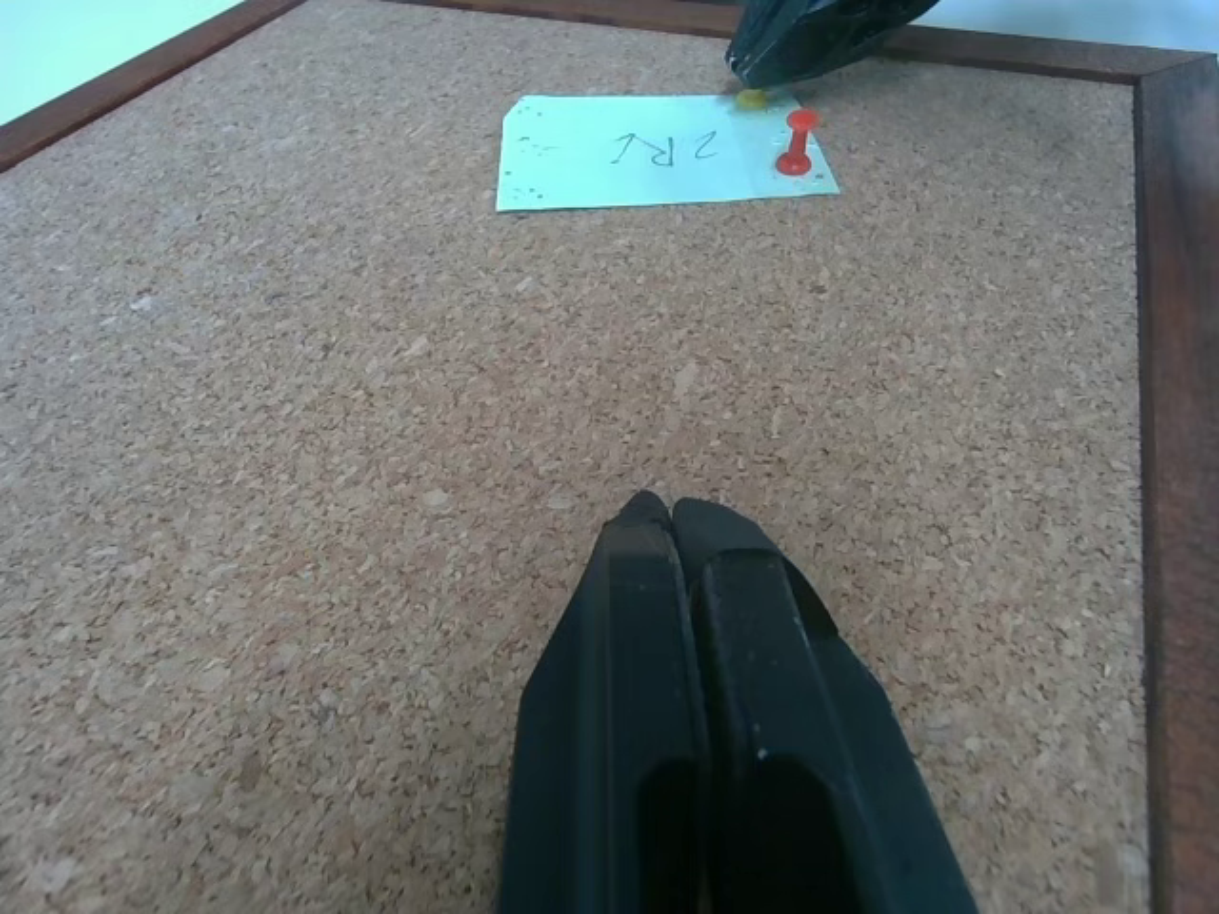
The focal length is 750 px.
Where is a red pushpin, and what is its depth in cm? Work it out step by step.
Location: (793, 162)
Edge pixels: (790, 176), (807, 109)
Apparent span = sqrt((807 - 790)^2 + (176 - 109)^2) = 69 px
Actual span: about 1.5 cm
Depth = focal length * actual span / apparent span = 750 * 1.5 / 69 = 16.3 cm
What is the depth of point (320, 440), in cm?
12.2
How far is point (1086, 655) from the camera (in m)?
0.093
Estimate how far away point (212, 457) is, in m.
0.121
